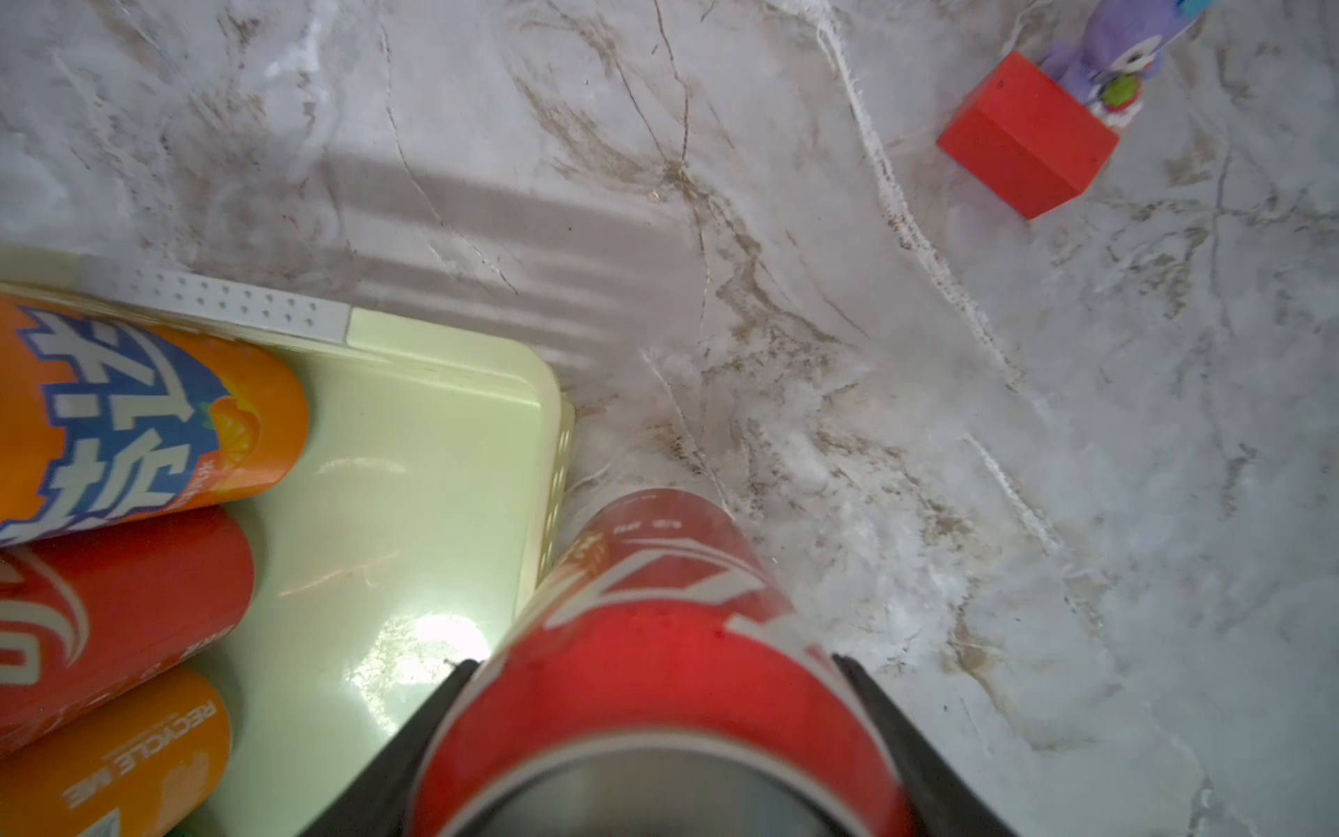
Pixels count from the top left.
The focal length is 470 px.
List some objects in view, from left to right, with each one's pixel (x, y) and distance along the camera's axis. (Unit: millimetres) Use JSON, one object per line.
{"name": "light green plastic tray", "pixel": [412, 526], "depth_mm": 216}
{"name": "red block", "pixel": [1019, 132], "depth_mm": 196}
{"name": "purple toy figurine", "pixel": [1123, 41], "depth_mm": 182}

